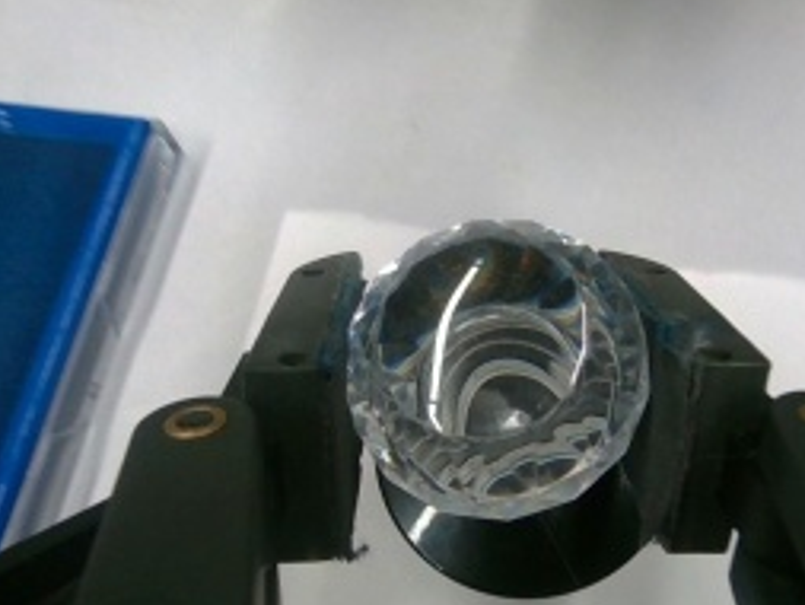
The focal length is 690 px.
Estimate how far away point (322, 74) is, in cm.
19.7
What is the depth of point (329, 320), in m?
0.092
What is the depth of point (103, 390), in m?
0.174
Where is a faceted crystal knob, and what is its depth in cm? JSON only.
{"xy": [501, 374], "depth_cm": 9.7}
